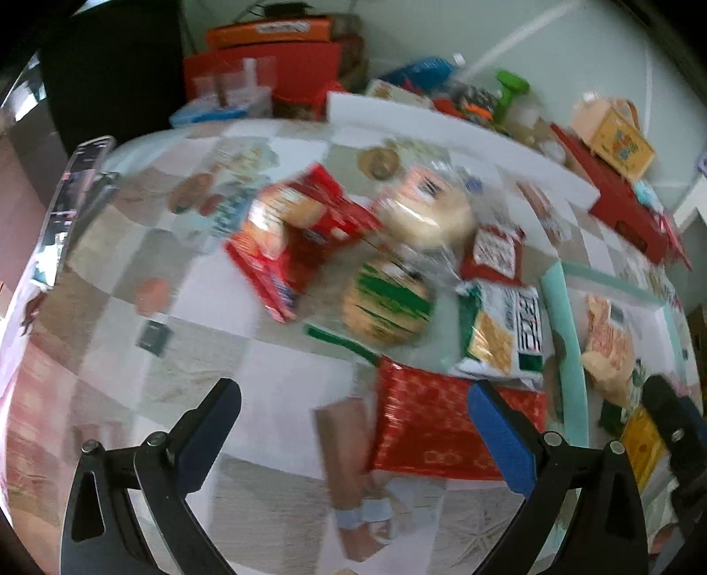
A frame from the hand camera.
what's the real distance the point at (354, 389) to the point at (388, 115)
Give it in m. 0.292 metres
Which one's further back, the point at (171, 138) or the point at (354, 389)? The point at (171, 138)
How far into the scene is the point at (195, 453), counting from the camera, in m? 0.066 metres
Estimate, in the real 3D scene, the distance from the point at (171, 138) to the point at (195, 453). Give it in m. 0.371 metres
